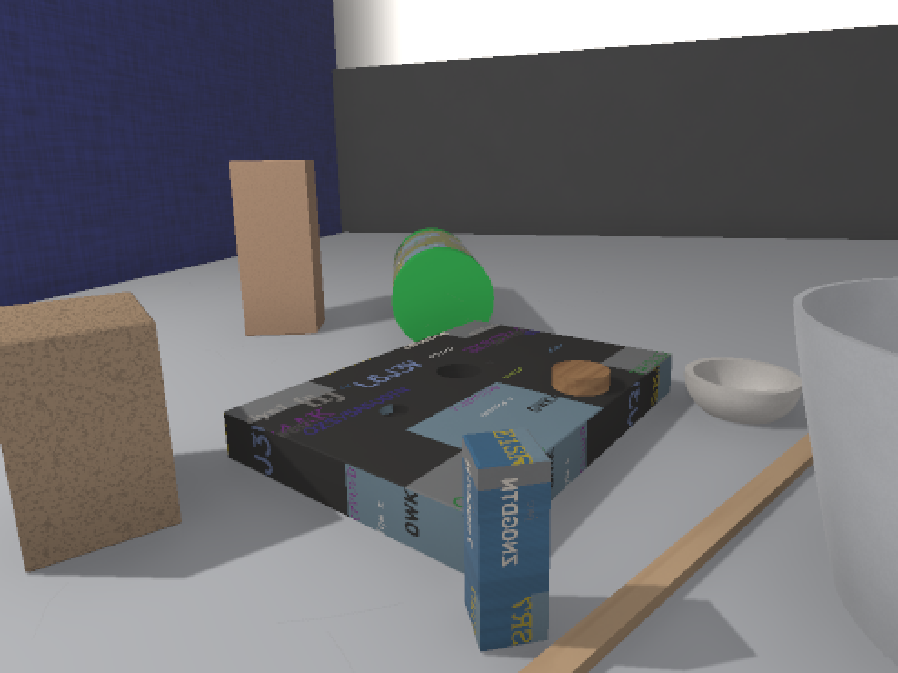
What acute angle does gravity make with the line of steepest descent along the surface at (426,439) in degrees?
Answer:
90 degrees
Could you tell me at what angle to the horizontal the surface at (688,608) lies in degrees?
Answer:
0 degrees
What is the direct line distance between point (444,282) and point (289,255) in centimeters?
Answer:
13 cm
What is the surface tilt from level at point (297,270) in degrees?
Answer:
90 degrees
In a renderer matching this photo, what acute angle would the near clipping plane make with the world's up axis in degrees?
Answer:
16 degrees
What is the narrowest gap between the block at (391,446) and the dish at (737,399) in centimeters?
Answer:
1 cm
